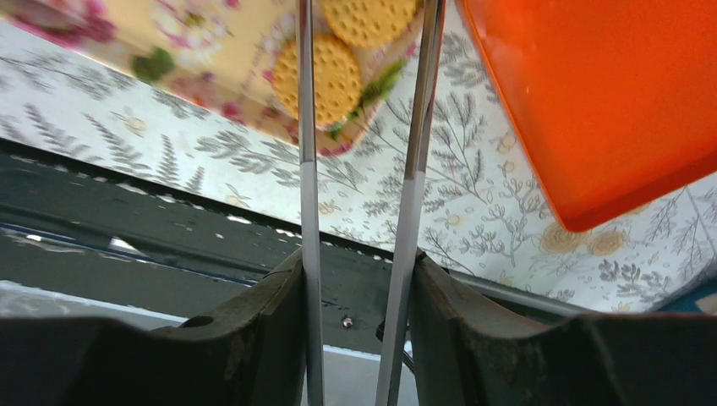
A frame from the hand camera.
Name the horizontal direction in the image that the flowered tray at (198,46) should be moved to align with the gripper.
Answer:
right
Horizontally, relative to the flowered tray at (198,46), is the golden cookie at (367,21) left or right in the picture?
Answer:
right
